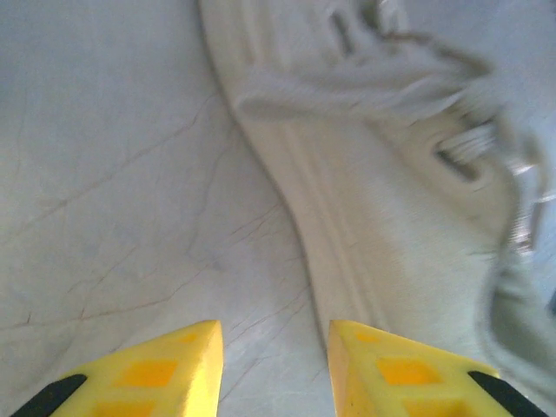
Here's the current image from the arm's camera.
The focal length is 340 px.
### Estimate the camera's range to point 484,327. [m]
0.130

### Given 0.1 m, is point 360,41 nearer the camera than that? Write 1 for yes and 0 for no.
0

### Is point 271,309 nearer than 0.2 m to the camera or not? Write 1 for yes and 0 for no.
1

